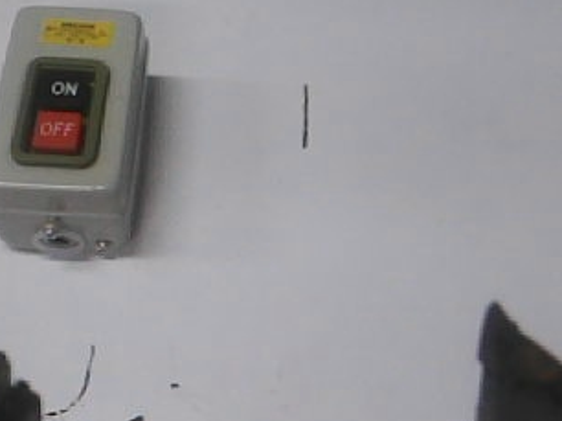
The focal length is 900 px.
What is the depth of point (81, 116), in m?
0.36
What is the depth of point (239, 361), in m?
0.36
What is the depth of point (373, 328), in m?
0.37
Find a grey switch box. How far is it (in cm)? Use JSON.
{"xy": [59, 173], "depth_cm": 34.5}
